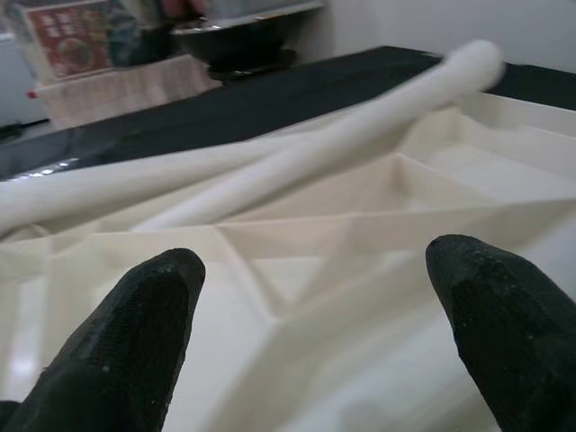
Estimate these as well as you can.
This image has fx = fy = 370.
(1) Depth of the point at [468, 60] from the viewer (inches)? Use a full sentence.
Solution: The point at [468, 60] sits 13.6 inches from the camera.
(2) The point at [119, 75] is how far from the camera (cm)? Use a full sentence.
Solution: Looking through the camera, the point at [119, 75] is about 105.4 centimeters away.
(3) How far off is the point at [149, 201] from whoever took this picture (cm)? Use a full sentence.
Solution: The depth of the point at [149, 201] is 30.8 centimeters.
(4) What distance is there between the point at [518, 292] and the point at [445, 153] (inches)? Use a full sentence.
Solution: A straight line from the point at [518, 292] to the point at [445, 153] would be 12.6 inches long.
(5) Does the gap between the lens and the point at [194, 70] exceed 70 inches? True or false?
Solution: false
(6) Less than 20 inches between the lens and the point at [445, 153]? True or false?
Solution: true
